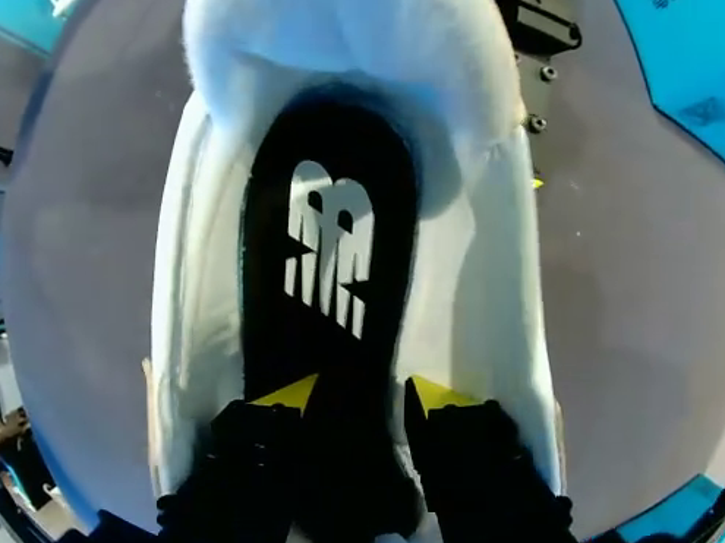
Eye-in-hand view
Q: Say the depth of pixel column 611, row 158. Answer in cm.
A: 13.8 centimeters
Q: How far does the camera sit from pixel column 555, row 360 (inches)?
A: 5.8 inches
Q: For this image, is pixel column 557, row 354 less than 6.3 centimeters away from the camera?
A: no
